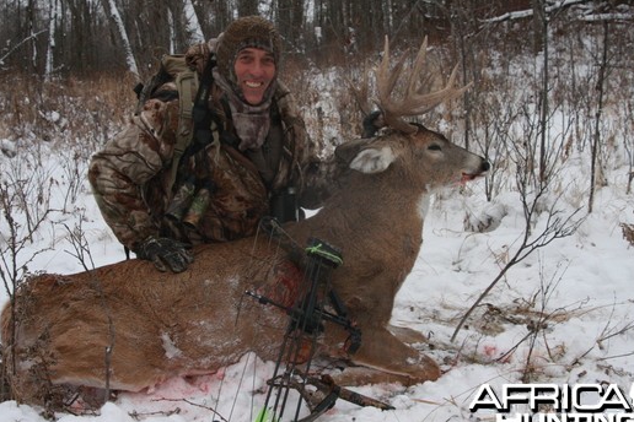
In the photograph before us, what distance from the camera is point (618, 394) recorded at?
2.61 metres

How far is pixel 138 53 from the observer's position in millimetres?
11850

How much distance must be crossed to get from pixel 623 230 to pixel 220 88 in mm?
3070

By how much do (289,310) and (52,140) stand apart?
316 inches

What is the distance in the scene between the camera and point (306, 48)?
1879 centimetres

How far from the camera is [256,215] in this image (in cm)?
391

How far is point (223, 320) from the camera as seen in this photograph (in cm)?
319

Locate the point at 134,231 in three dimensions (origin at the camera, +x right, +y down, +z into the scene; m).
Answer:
(-1.00, 0.11, 3.42)

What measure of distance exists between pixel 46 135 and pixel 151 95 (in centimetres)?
674

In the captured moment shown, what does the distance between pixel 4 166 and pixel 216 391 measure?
618cm

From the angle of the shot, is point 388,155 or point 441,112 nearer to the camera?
point 388,155

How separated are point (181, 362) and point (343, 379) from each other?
0.83 metres

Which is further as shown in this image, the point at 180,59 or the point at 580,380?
the point at 180,59

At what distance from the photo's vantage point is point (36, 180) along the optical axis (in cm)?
719

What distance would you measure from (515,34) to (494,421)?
13408mm

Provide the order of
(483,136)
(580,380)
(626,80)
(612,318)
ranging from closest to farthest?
(580,380), (612,318), (483,136), (626,80)

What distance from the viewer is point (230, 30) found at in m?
3.64

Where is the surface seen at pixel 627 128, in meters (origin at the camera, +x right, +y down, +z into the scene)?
(3.47, -0.93, 6.89)

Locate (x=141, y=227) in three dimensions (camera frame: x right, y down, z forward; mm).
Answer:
(-959, 90, 3428)

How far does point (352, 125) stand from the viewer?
8137 millimetres

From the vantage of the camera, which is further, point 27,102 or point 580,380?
point 27,102

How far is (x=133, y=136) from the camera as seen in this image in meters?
3.48

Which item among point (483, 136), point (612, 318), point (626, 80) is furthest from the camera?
point (626, 80)
